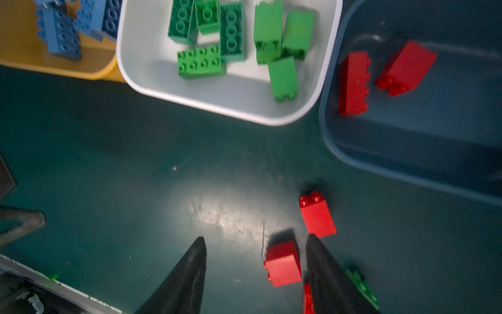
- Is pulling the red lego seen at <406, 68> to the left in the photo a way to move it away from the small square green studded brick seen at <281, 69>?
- No.
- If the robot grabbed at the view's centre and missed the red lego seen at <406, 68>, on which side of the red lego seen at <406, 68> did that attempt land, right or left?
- Left.
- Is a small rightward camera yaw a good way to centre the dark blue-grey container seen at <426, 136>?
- Yes.
